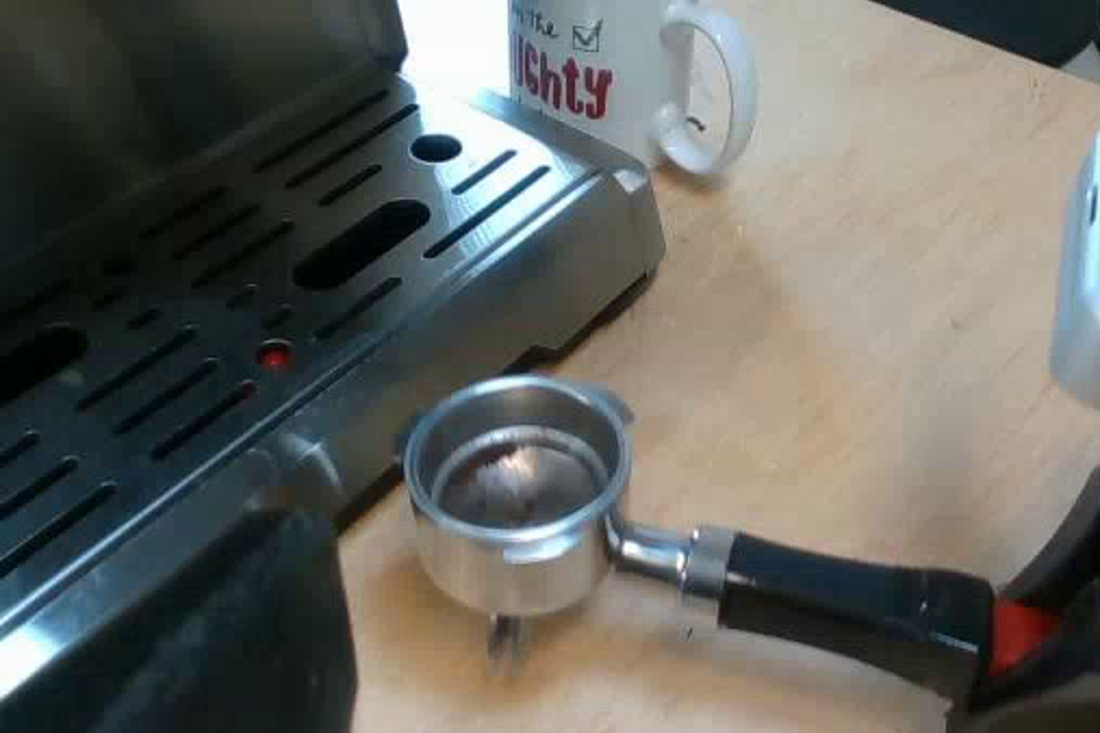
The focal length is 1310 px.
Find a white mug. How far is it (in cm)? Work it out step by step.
Pixel: (610, 29)
Endpoints: (508, 39), (743, 39)
Span in the image = 743 − 508 = 235 px
Actual span ≈ 10.2 cm
Distance = focal length × actual span ÷ span in the image = 1310 × 10.2 ÷ 235 = 56.9 cm
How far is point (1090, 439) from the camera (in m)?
0.48
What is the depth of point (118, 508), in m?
0.35
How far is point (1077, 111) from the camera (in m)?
0.65
